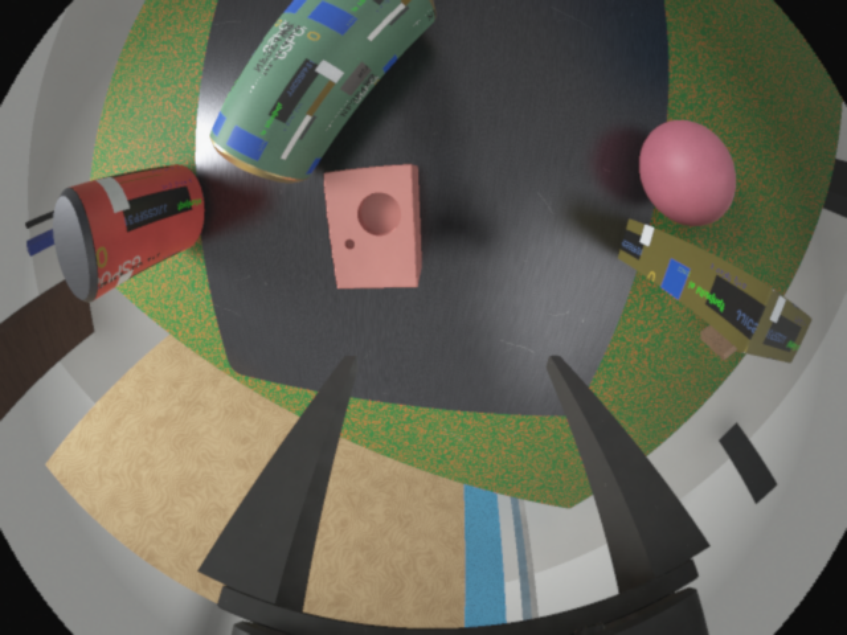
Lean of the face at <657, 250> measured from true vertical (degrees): 0
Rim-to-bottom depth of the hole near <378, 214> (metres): 0.008
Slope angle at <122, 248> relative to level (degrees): 90
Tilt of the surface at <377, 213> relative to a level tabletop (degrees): 0
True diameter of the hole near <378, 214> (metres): 0.023
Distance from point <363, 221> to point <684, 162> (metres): 0.178
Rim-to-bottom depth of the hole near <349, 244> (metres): 0.004
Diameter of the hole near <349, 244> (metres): 0.006
